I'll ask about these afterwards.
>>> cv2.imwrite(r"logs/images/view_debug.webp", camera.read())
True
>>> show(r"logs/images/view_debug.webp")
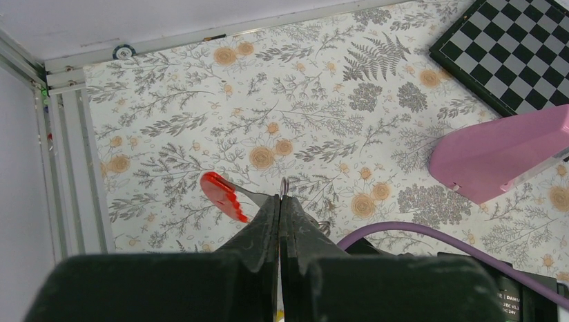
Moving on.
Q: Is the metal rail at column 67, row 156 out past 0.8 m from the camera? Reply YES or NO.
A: NO.
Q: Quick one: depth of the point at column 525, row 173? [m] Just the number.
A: 0.397
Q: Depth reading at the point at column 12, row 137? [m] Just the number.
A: 0.444
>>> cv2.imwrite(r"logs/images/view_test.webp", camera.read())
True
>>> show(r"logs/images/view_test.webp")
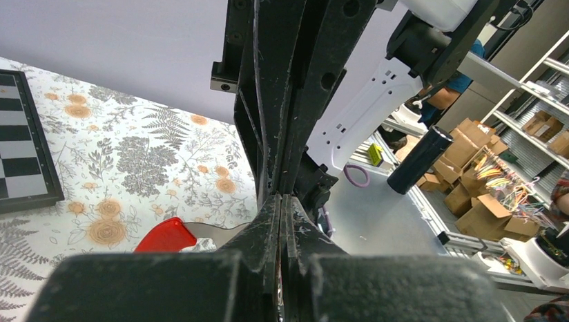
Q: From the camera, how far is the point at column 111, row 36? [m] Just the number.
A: 0.608
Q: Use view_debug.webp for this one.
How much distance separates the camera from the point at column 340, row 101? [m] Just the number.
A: 0.533
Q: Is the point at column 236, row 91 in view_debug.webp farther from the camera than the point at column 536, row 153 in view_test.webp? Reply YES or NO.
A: NO.
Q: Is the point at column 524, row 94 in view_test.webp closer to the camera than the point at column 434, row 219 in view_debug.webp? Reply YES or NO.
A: NO.
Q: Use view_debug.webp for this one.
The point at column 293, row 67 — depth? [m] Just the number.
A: 0.546
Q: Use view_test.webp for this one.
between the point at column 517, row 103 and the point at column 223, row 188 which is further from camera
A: point at column 517, row 103
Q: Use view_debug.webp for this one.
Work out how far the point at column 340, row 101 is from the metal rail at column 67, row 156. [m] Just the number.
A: 0.464
